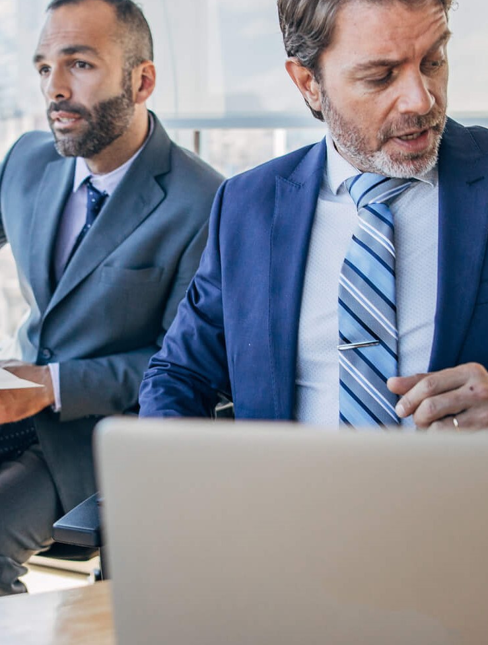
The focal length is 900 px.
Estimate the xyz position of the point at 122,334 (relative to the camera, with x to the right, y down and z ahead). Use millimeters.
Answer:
(-281, 28, 2079)

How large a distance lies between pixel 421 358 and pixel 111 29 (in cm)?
123

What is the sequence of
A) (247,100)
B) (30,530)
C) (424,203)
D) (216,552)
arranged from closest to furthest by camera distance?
(216,552) → (424,203) → (30,530) → (247,100)

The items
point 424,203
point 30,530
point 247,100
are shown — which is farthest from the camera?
point 247,100

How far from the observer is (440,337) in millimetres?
1426

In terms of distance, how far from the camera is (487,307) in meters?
1.45

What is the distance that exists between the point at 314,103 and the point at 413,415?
29.1 inches

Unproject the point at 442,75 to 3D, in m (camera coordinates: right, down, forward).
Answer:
(0.34, -0.42, 1.53)

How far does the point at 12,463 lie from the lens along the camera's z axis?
2018 mm

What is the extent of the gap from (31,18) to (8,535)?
72.0 inches

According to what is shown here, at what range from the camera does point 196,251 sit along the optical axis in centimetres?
206

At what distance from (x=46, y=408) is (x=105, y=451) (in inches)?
57.4

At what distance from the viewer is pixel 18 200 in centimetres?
228

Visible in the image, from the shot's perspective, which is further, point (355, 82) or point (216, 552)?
point (355, 82)

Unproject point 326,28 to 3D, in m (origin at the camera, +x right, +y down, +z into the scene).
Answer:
(0.14, -0.51, 1.56)

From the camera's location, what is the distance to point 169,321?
2.07m

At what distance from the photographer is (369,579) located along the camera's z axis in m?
0.61

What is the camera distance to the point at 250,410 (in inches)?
61.9

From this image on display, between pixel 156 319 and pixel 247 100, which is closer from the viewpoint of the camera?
pixel 156 319

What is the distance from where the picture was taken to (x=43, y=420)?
1998mm

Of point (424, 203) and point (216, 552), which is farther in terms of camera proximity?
point (424, 203)

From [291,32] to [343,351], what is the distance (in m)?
0.62

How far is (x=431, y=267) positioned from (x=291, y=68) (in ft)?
1.66
